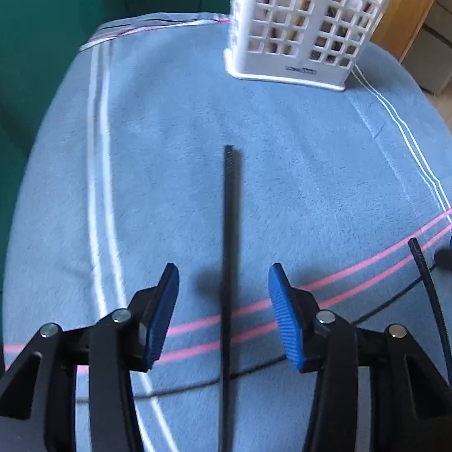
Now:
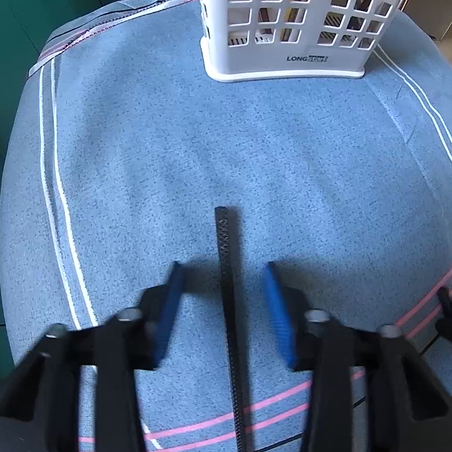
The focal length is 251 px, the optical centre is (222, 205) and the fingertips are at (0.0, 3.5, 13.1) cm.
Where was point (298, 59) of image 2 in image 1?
[295, 69]
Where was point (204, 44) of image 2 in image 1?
[227, 53]
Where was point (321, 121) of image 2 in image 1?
[307, 112]
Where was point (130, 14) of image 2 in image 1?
[172, 24]
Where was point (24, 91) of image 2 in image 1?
[76, 59]
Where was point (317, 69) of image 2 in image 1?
[308, 79]
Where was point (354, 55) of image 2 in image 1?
[336, 71]
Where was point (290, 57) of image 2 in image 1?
[289, 67]
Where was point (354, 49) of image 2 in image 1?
[336, 67]
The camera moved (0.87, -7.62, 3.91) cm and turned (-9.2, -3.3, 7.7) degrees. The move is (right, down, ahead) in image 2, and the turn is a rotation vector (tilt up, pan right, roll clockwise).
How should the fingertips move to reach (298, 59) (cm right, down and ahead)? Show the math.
Match in image 1: (295, 69)
Lens distortion: too large to triangulate
Estimated depth ≈ 15.6 cm
Right of the camera ≈ 5.6 cm
Down from the camera ≈ -10.8 cm
Offset = (right, down, depth) - fingertips = (5.6, -10.8, 15.6) - (0.0, 3.5, 13.1) = (5.6, -14.3, 2.5) cm
Between the fingers? no
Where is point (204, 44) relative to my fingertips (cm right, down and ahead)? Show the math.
Match in image 1: (227, 53)
Lens distortion: too large to triangulate
Estimated depth ≈ 17.5 cm
Right of the camera ≈ -1.5 cm
Down from the camera ≈ -13.2 cm
Offset = (right, down, depth) - fingertips = (-1.5, -13.2, 17.5) - (0.0, 3.5, 13.1) = (-1.5, -16.7, 4.4) cm
Between the fingers? no
